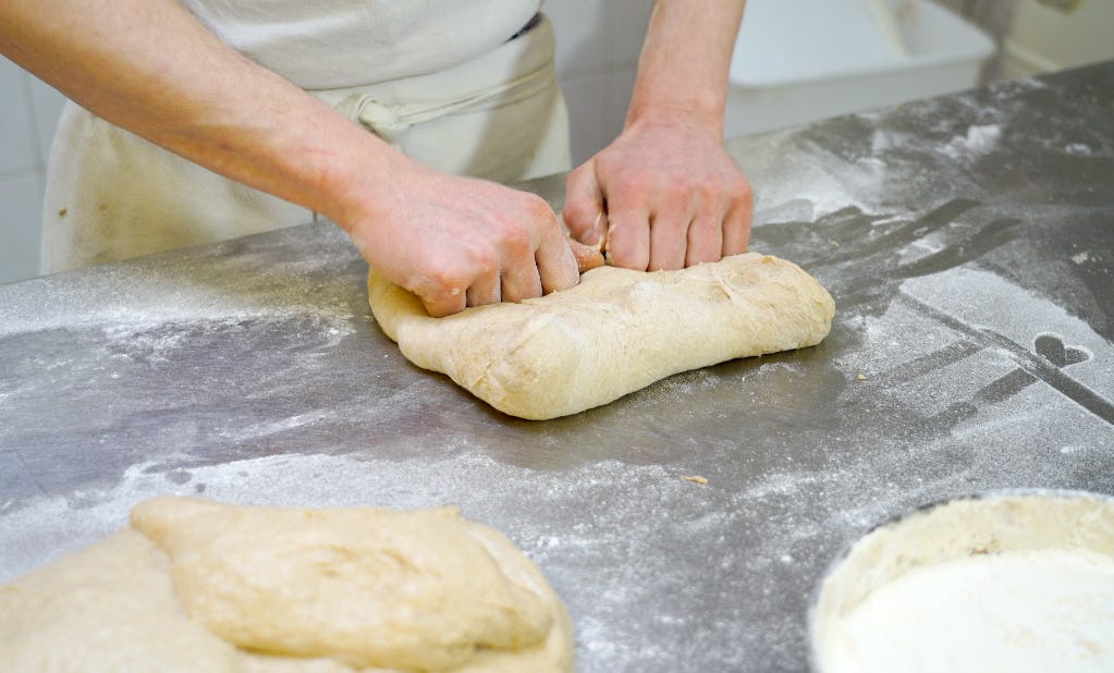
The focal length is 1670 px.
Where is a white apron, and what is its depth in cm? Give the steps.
Location: (206, 204)
Edge pixels: (46, 218), (559, 97)
Apparent span = √((559 − 46)² + (218 − 97)²) = 527 px
Physical span ≈ 40.8 cm
Distance = focal length × physical span / apparent span = 1670 × 40.8 / 527 = 129.3 cm
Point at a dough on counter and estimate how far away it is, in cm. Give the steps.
Location: (609, 330)
Edge pixels: (404, 353), (832, 303)
Apparent span = √((832 − 404)² + (353 − 303)²) = 431 px
Physical span ≈ 27.4 cm
Distance = focal length × physical span / apparent span = 1670 × 27.4 / 431 = 106.2 cm
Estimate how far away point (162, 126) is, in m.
1.08
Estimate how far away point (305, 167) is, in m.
1.08
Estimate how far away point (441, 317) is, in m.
1.08
